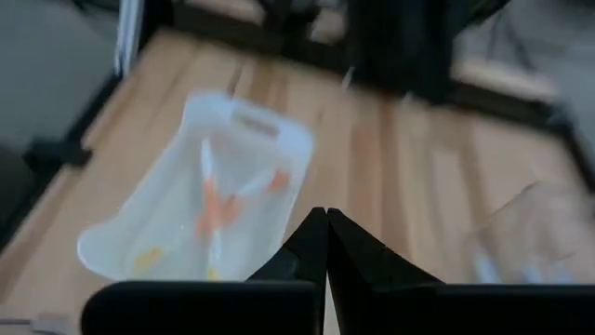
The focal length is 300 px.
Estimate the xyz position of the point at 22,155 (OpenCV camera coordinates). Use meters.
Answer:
(-0.288, -0.014, 0.314)

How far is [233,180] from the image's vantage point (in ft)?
1.155

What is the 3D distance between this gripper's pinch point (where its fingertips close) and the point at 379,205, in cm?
29.0

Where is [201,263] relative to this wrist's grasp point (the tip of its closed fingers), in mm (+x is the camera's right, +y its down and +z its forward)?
(-106, 75, 188)

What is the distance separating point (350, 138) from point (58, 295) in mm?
365

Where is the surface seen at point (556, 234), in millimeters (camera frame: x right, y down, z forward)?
(360, 91, 417)

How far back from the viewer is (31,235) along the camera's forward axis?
10.98 inches

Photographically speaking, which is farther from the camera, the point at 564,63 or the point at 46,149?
the point at 564,63

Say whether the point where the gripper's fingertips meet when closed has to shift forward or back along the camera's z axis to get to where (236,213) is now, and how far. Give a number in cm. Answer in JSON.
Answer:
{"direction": "forward", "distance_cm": 22.5}

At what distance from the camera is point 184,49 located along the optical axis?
18.04 inches

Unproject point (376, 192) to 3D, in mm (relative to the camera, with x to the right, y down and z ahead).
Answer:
(103, 30, 392)

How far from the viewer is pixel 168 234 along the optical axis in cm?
30.0

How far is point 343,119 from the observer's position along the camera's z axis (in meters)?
0.451

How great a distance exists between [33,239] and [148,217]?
98 millimetres

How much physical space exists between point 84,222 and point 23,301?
0.246 feet

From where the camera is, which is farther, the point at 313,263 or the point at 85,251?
the point at 85,251

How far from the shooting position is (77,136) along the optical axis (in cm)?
34.1

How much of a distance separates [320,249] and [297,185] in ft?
0.984

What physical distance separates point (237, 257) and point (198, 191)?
0.272ft

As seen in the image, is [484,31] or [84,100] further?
[484,31]

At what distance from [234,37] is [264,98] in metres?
0.122

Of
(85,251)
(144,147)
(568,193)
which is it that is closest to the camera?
(85,251)

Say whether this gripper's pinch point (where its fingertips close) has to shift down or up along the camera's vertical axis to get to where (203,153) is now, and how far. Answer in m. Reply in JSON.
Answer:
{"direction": "up", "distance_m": 0.037}

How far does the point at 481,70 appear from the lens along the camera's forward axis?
0.597 meters

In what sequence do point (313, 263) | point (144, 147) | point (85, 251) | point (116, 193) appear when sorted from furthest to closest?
point (144, 147) → point (116, 193) → point (85, 251) → point (313, 263)

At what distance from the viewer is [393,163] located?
0.426 m

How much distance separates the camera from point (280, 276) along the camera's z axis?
60 millimetres
